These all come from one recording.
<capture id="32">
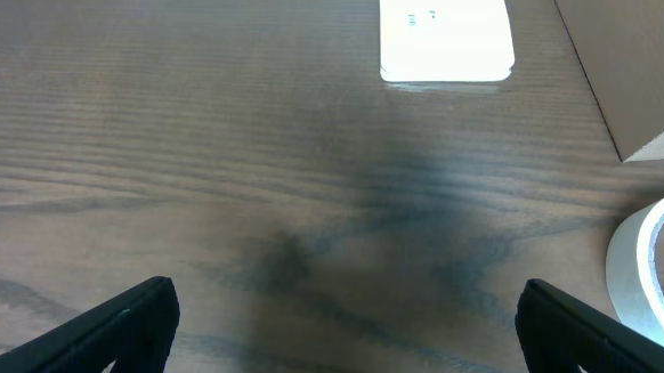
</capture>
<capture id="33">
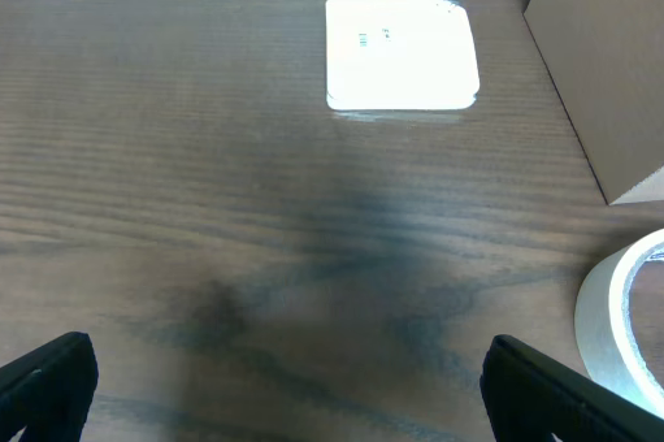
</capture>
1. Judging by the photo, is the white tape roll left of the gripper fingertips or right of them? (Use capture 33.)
right
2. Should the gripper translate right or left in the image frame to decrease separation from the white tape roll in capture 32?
right
